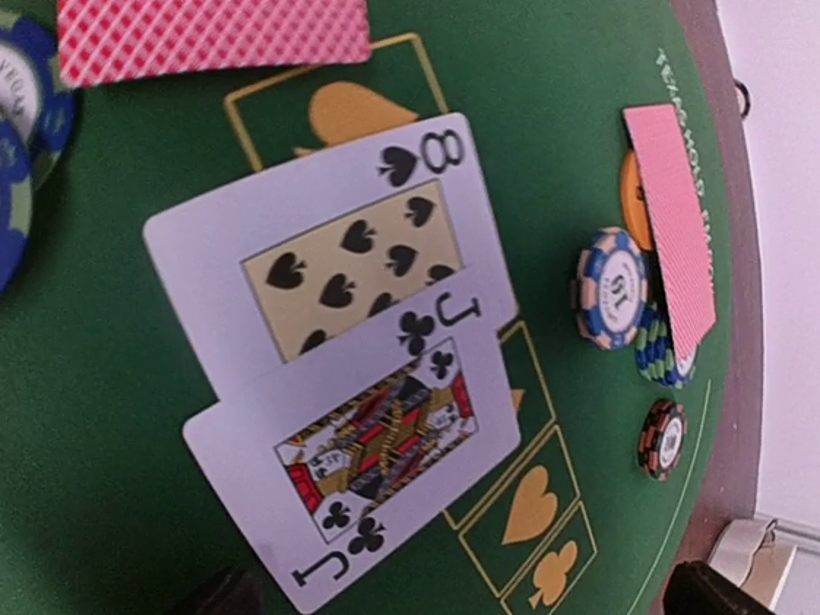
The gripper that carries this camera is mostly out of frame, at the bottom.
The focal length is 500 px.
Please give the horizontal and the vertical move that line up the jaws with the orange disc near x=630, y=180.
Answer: right by 6.8 cm; up by 7.0 cm
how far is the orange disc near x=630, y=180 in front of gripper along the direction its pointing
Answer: 13.4 cm
